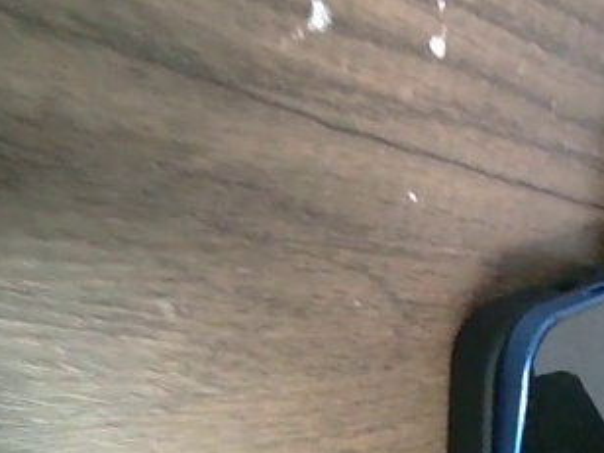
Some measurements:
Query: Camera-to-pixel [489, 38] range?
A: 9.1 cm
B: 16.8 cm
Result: B
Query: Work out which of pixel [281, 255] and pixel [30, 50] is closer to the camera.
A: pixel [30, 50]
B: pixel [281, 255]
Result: A
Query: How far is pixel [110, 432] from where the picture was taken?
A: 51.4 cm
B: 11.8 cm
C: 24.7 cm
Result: B
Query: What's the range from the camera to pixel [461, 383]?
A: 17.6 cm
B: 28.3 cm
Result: A
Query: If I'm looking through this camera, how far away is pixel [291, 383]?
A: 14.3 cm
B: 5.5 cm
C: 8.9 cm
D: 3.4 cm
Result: A
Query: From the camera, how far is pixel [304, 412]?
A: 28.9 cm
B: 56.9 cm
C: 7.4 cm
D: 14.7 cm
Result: D
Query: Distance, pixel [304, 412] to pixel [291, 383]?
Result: 0.8 cm.
